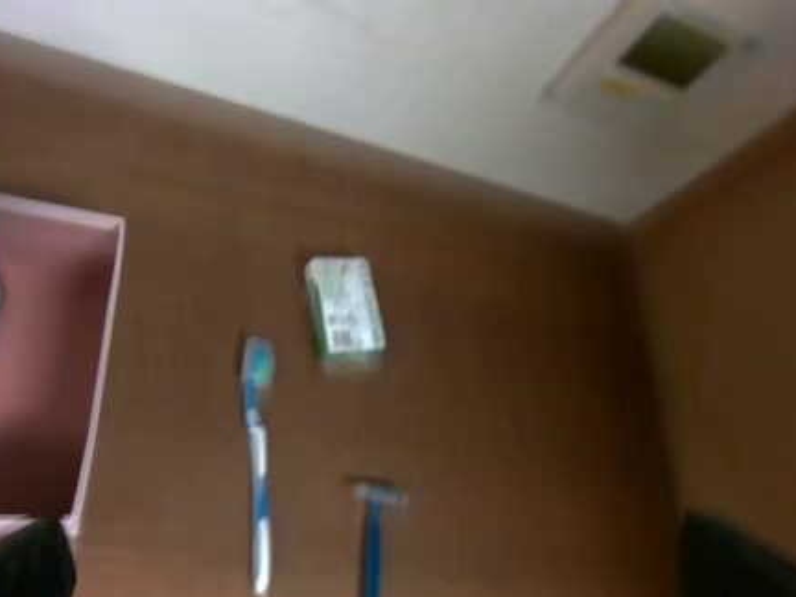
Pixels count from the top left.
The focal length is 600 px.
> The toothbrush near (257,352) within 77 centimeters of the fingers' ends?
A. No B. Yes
B.
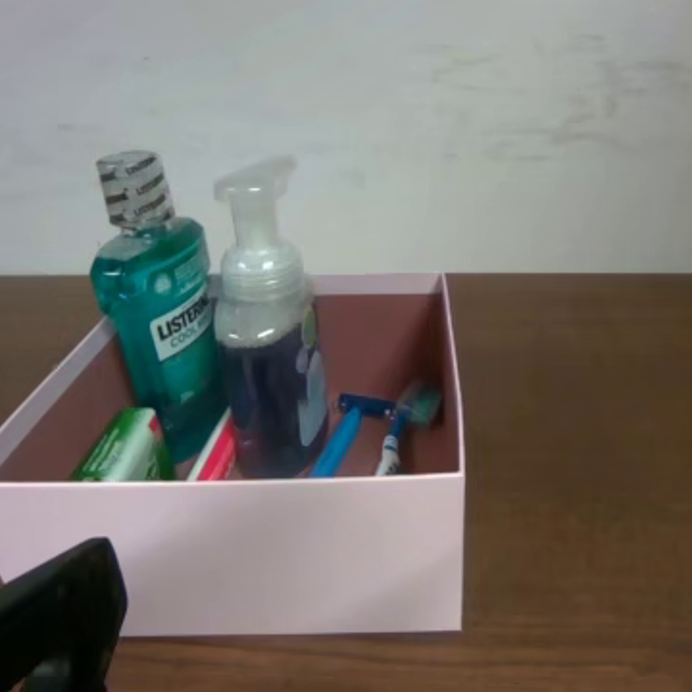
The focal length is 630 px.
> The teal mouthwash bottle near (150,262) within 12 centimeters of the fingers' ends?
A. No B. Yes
A.
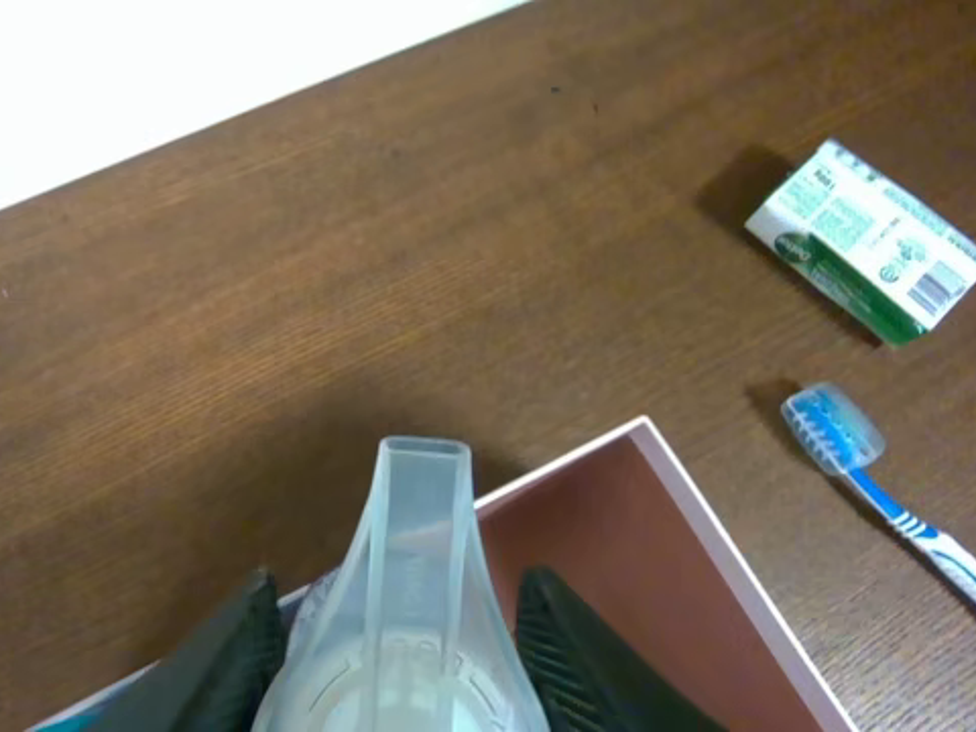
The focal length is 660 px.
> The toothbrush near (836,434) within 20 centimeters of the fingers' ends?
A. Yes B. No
B.
